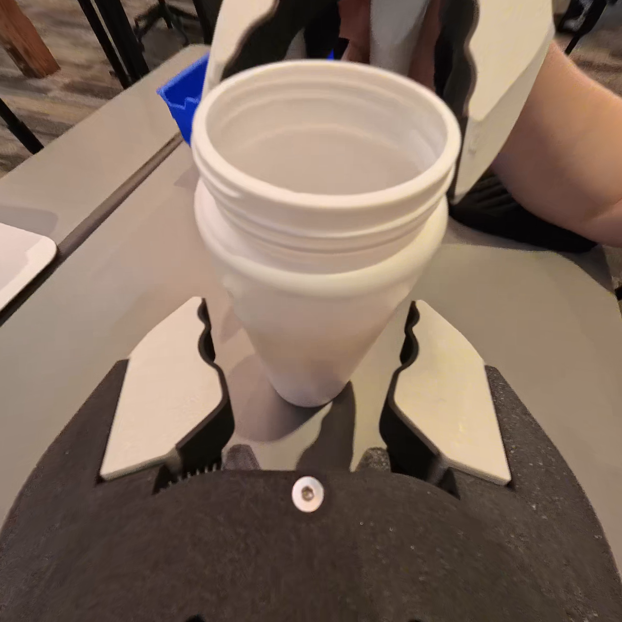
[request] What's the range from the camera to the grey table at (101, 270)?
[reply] 28.1 cm
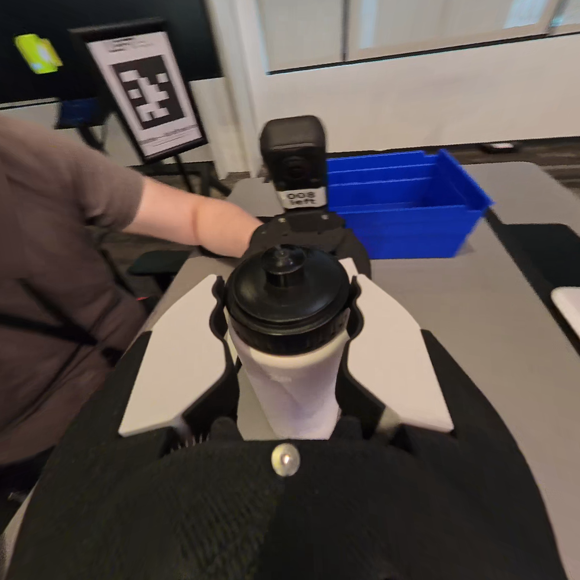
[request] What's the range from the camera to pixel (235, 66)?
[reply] 209.1 cm
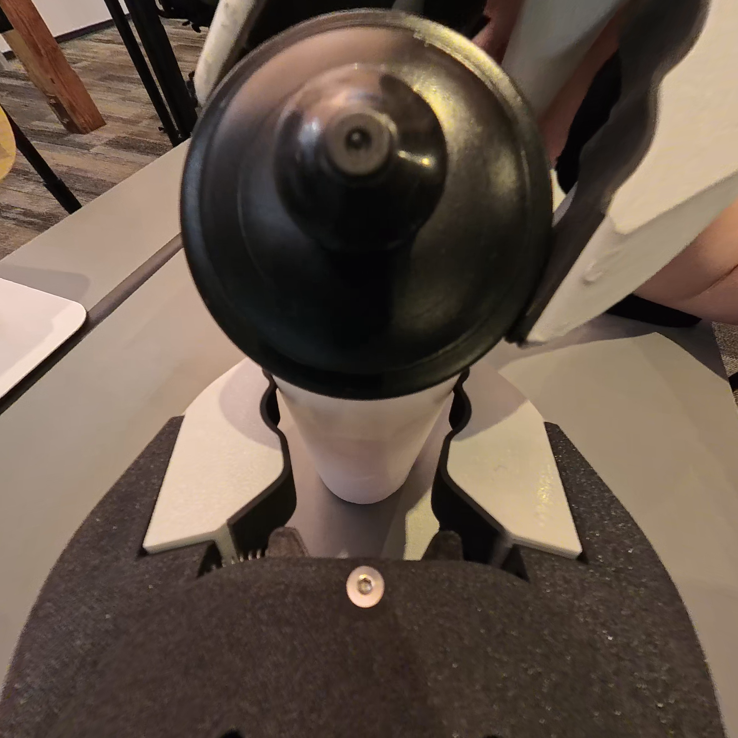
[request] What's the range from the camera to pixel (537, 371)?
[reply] 28.5 cm
